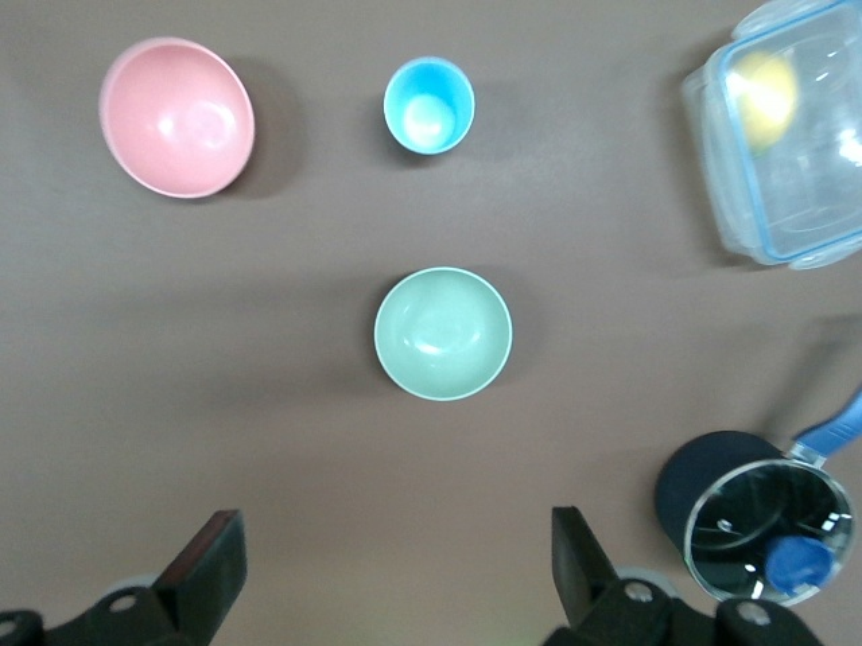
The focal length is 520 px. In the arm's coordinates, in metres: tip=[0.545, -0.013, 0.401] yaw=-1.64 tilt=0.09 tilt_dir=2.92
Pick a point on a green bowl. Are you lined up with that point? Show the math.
Green bowl: at (445, 323)
Going straight down, the gripper lands at: (425, 307)
Gap right in the picture ≈ 0.021 m
Gap up in the picture ≈ -0.018 m
Picture right, in the arm's axes = (cos(yaw), sin(yaw)) = (cos(-1.64), sin(-1.64)) = (-0.069, -0.998)
Picture up, in the arm's axes = (-sin(yaw), cos(yaw)) = (0.998, -0.069)
Move = gap right × picture right + gap up × picture up = 0.021 × (-0.069, -0.998) + (-0.018) × (0.998, -0.069) = (-0.019, -0.020) m
Target = tip + move = (0.545, -0.013) + (-0.019, -0.020) = (0.526, -0.033) m
Distance to move = √((-0.019)² + (-0.020)²) = 0.028 m
Lined up (within 0.02 m)? 0.028 ≥ 0.02, so no
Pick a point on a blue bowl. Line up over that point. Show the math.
Blue bowl: at (428, 101)
Going straight down, the gripper lands at: (425, 307)
Gap right in the picture ≈ 0.006 m
Gap up in the picture ≈ 0.201 m
Picture right, in the arm's axes = (cos(yaw), sin(yaw)) = (cos(-1.64), sin(-1.64)) = (-0.069, -0.998)
Picture up, in the arm's axes = (-sin(yaw), cos(yaw)) = (0.998, -0.069)
Move = gap right × picture right + gap up × picture up = 0.006 × (-0.069, -0.998) + 0.201 × (0.998, -0.069) = (0.200, -0.020) m
Target = tip + move = (0.545, -0.013) + (0.200, -0.020) = (0.745, -0.033) m
Distance to move = √(0.200² + (-0.020)²) = 0.201 m
Lined up before moving (within 0.02 m)? 0.201 ≥ 0.02, so no
